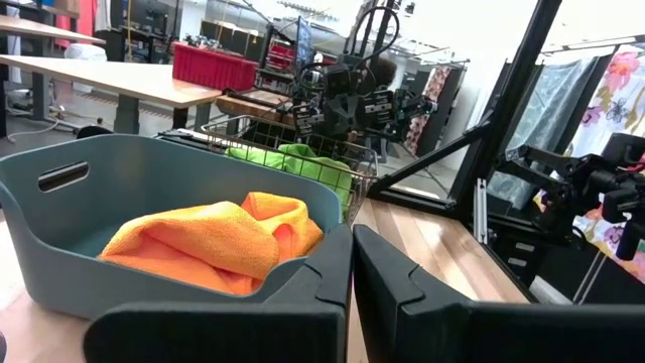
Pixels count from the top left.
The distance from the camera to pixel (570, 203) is 754 mm.
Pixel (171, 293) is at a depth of 241 mm.
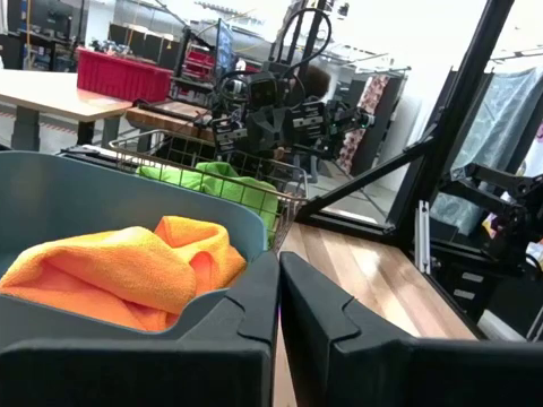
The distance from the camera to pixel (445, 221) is 3475 mm.
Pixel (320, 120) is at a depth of 603 mm.
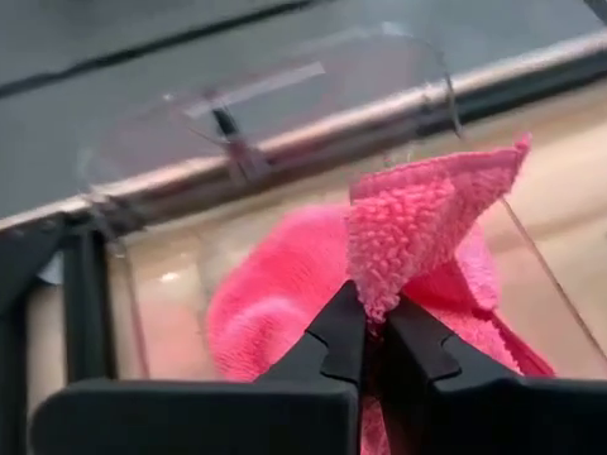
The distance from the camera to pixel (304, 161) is 284 mm.
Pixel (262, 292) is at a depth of 213 mm.
